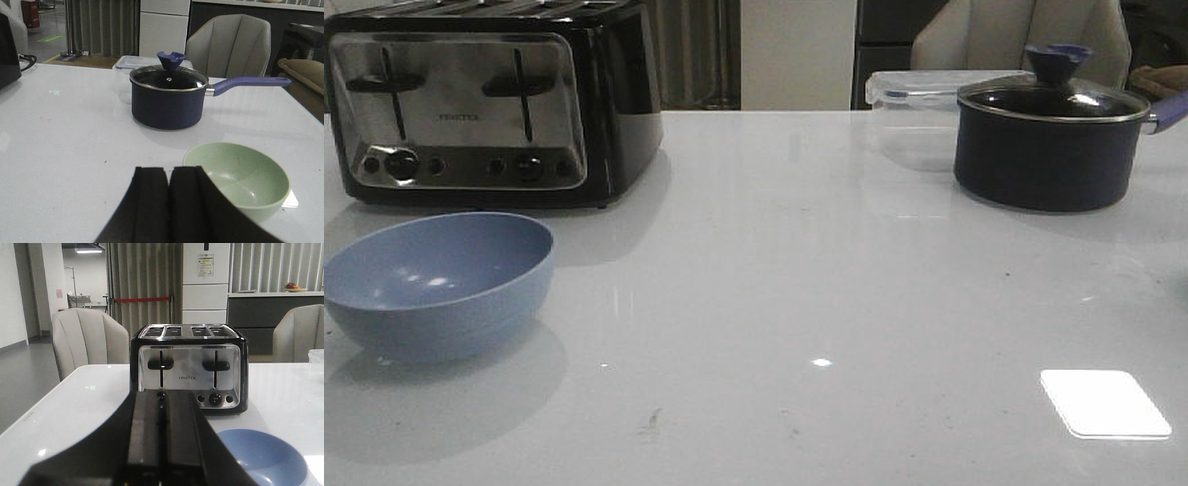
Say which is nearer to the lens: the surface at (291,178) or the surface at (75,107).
The surface at (291,178).
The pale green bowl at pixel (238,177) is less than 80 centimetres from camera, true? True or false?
True.
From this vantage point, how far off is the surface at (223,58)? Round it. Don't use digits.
One hundred fifty-eight centimetres.
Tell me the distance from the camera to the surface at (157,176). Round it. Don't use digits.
Eleven centimetres.
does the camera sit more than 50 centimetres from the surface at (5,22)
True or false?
True.
